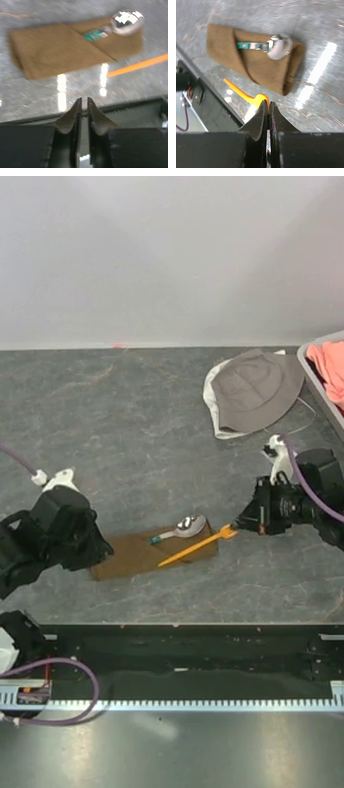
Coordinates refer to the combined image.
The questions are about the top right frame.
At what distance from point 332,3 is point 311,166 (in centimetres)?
21.8

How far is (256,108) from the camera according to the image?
306 millimetres

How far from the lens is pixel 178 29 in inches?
21.80

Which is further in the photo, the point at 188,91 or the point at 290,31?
the point at 188,91

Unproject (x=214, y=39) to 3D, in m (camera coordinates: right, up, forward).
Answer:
(-0.105, 0.102, 0.346)

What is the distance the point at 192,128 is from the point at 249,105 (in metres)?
0.339

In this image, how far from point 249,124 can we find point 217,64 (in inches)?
13.05

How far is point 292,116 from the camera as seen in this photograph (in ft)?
0.808

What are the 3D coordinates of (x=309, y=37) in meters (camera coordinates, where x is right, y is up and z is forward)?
(0.073, 0.069, 0.213)

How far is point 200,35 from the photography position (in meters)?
0.442

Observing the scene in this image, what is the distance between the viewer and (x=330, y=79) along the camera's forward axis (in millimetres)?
197

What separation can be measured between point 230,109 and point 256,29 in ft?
0.657

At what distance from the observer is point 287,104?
0.250 m

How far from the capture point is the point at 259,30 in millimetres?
280

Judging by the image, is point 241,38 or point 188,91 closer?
point 241,38

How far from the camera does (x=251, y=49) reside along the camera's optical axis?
277 mm

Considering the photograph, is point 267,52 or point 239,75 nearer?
point 267,52
